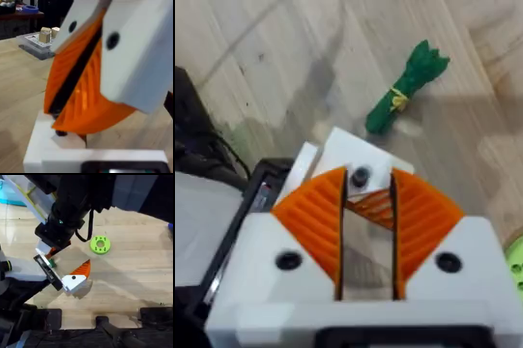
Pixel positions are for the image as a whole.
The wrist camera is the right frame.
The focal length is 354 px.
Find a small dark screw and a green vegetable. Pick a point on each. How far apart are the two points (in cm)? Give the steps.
Small dark screw: pixel (360, 176), depth ≈ 20.1 cm
Green vegetable: pixel (405, 79), depth ≈ 33.9 cm
Difference across the image ≈ 10.0 cm
Depth difference = 33.9 − 20.1 = 13.8 cm
Straight-line distance = √(difference across the image² + depth difference²) = √(10.0² + 13.8²) = 17.0 cm
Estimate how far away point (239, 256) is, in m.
0.12
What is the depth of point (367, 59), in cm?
36.2
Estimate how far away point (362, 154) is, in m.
0.20
